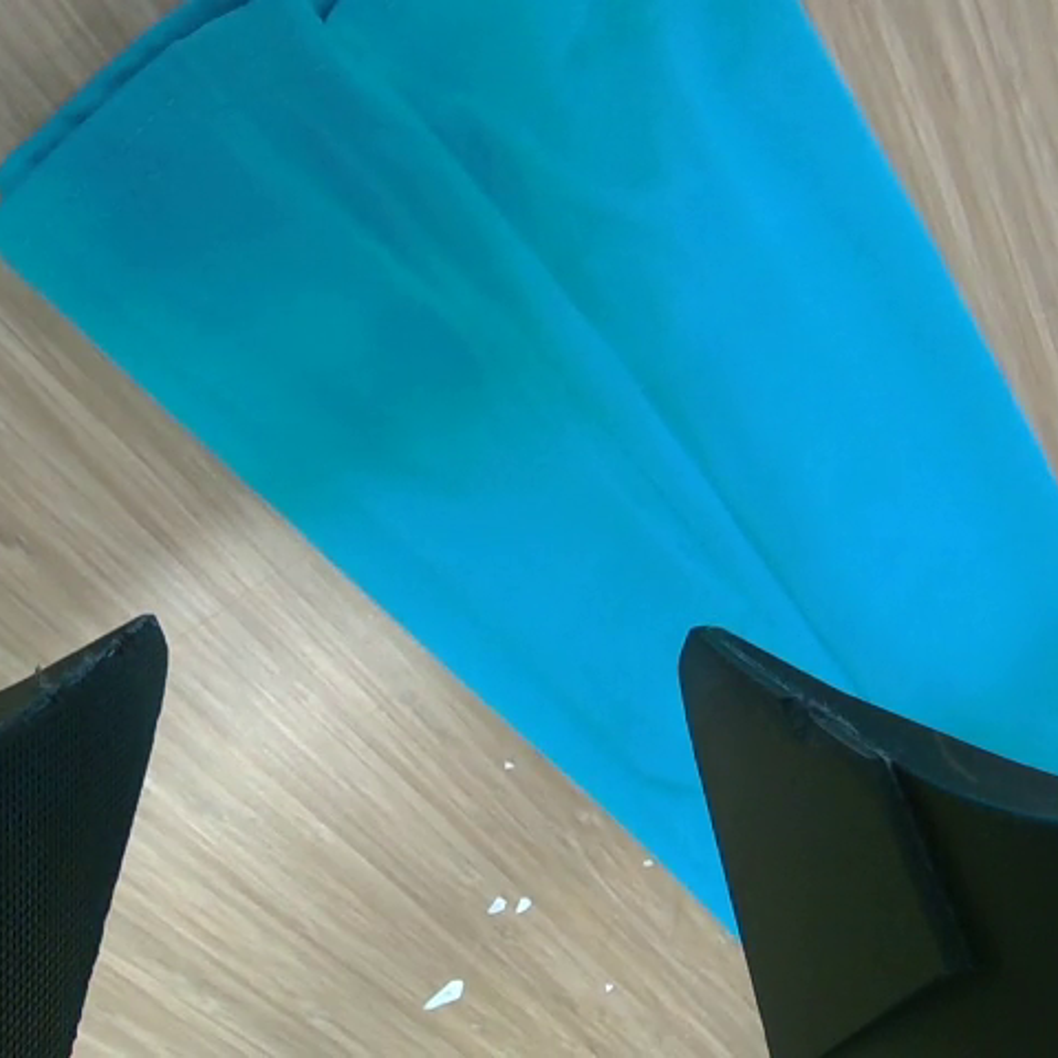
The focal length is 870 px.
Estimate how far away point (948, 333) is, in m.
0.292
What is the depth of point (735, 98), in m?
0.243
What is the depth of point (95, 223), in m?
0.204
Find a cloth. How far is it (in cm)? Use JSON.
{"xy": [578, 397], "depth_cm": 25.7}
